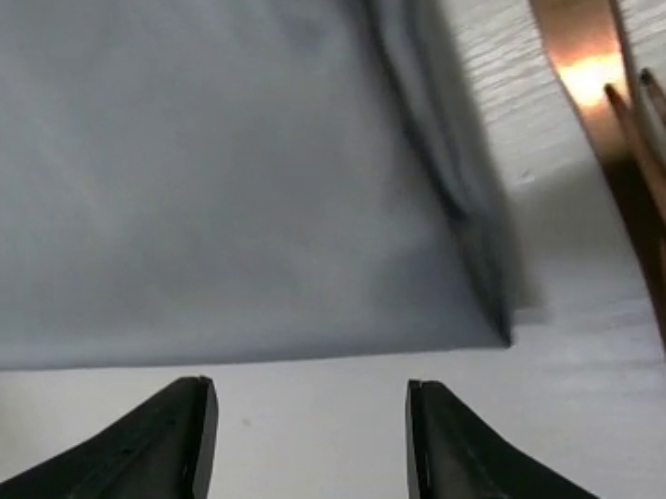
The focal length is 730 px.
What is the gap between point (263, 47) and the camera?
0.182m

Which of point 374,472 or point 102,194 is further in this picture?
point 102,194

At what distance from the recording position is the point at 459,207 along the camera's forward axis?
16.8 cm

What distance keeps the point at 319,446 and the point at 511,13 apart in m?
0.155

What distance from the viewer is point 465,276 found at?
17.4cm

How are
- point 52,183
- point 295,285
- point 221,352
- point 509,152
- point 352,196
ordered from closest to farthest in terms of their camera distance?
1. point 509,152
2. point 352,196
3. point 295,285
4. point 221,352
5. point 52,183

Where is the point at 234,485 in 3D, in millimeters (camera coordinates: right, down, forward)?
(-41, 97, 292)

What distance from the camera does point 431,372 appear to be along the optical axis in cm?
19.5

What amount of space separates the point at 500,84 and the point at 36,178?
19.4 centimetres

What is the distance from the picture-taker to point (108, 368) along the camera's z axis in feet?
1.022

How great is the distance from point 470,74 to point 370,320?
0.242 feet

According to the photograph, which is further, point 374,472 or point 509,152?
point 374,472

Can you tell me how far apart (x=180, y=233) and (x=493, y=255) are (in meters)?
0.111

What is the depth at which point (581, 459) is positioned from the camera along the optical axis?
175 millimetres

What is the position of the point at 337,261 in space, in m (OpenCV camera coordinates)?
(0.001, 0.004, 0.198)

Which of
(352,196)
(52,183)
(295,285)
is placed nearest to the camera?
(352,196)

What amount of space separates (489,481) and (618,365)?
0.270 ft

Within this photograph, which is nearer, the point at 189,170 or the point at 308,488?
the point at 189,170

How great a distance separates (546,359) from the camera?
0.557 ft

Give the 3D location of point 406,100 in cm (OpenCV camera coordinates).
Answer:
(1.6, -3.3, 16.6)

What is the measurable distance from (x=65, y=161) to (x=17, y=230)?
60 millimetres

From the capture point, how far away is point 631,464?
6.55 inches

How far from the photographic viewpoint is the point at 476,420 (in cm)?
11.6
